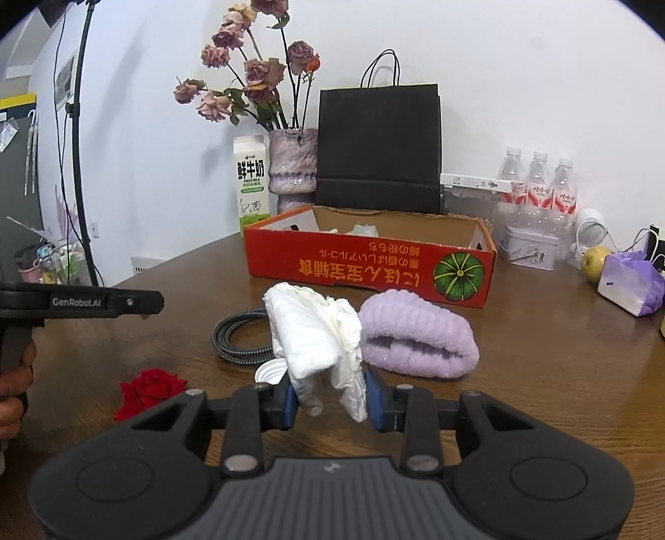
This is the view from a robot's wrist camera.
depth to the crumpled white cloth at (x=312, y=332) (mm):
121
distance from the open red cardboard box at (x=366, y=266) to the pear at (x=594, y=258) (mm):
425
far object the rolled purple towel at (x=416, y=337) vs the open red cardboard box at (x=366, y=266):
open red cardboard box
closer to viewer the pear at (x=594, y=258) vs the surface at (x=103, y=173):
pear at (x=594, y=258)
